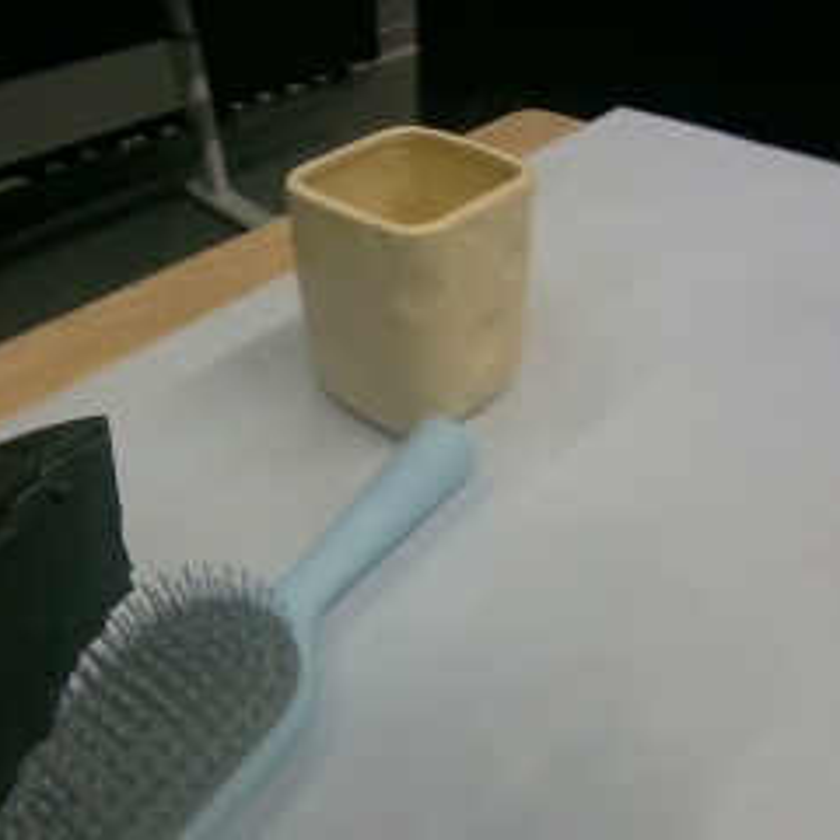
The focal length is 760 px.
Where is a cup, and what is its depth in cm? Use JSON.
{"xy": [411, 204], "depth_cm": 36.0}
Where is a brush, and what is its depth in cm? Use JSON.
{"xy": [190, 701], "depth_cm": 23.2}
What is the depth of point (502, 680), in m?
0.264
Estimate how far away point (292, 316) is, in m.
0.435
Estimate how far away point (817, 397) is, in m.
0.370
